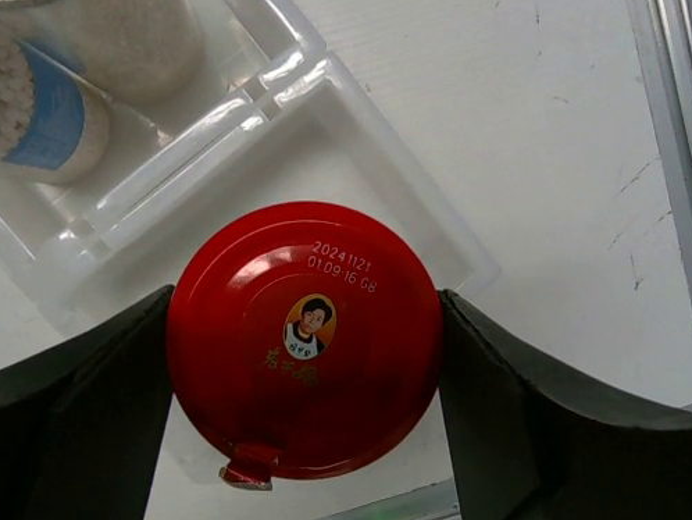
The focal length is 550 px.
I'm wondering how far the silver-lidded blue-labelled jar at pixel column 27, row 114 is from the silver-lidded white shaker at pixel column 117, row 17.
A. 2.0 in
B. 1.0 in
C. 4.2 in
A. 2.0 in
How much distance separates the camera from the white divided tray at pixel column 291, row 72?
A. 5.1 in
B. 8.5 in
B. 8.5 in
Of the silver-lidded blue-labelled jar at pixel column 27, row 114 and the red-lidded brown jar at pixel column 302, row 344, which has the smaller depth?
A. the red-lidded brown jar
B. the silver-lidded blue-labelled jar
A. the red-lidded brown jar
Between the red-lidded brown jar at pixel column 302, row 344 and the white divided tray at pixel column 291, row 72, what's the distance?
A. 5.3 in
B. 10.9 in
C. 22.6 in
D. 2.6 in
A. 5.3 in
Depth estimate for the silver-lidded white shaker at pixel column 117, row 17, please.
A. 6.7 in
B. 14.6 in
A. 6.7 in
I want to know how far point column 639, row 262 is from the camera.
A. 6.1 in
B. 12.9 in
B. 12.9 in
